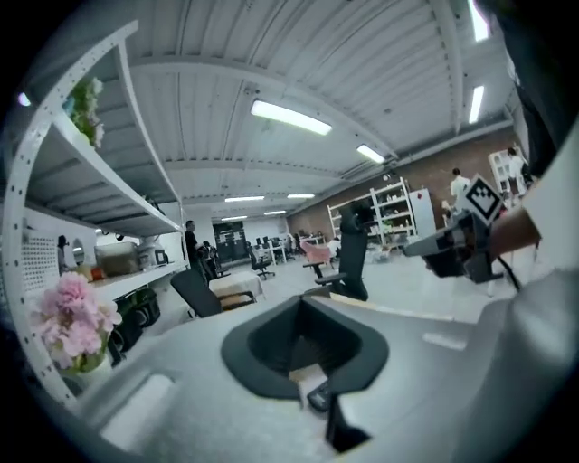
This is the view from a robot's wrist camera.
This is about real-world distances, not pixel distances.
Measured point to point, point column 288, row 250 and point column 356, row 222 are 435 cm apart.
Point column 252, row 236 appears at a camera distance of 490 cm.
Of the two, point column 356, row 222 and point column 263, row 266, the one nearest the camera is point column 356, row 222.
